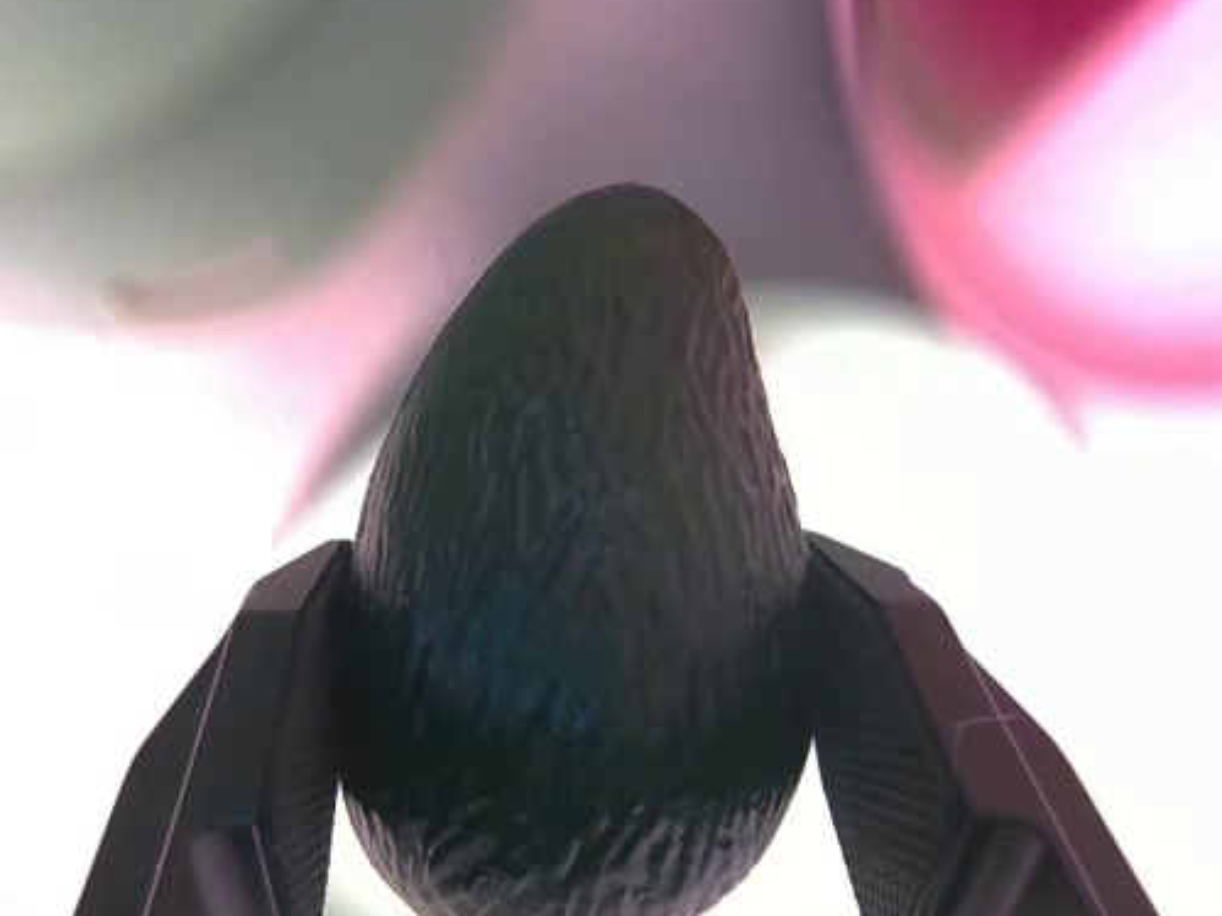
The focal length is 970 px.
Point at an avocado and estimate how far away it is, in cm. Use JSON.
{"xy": [574, 726], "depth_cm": 9.0}
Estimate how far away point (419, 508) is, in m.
0.10
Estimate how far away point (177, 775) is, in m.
0.08
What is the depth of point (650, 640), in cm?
9.0
